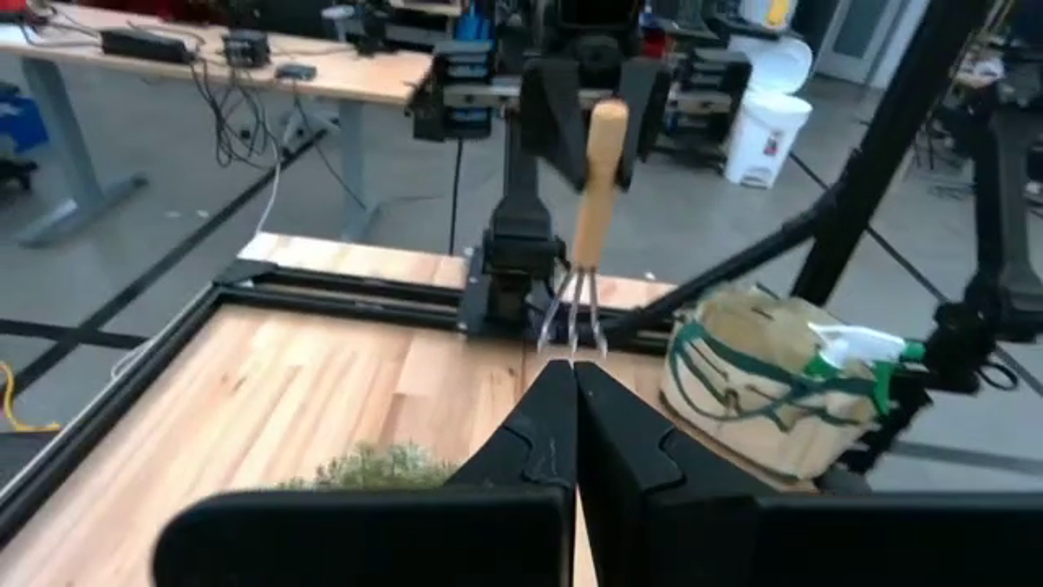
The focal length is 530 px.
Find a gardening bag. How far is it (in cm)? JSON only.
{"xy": [787, 416], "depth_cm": 48.6}
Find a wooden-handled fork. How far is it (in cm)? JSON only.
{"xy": [607, 137], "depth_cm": 24.9}
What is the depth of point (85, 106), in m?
3.372
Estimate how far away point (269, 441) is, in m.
0.513
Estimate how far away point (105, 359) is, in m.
1.697
